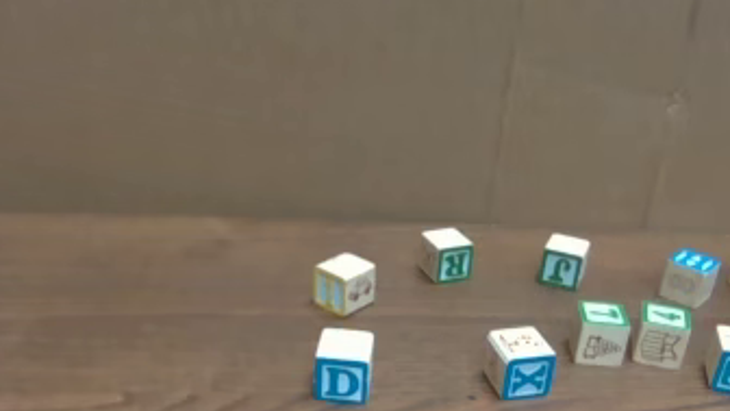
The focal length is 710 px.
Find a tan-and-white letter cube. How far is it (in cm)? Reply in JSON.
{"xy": [344, 275], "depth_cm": 46.5}
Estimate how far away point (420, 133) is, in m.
0.600
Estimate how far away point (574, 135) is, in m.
0.608
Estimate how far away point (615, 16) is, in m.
0.561
